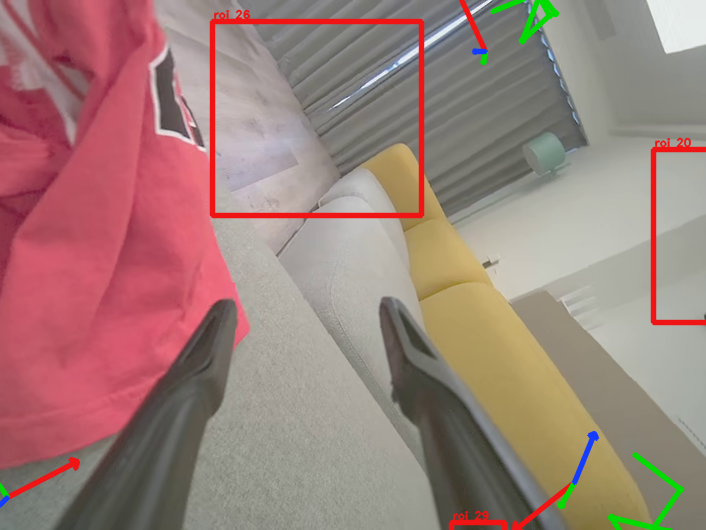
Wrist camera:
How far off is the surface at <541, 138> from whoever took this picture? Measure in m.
3.02 m.
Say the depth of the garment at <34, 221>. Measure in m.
0.11 m.
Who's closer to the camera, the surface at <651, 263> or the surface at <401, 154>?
The surface at <651, 263>.
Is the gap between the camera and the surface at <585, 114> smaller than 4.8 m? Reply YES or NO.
YES.
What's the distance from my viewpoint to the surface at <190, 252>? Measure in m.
0.18 m.
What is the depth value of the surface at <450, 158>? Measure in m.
3.55 m.
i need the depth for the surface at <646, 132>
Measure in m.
2.93 m.
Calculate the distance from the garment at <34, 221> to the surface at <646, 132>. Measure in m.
3.76 m.
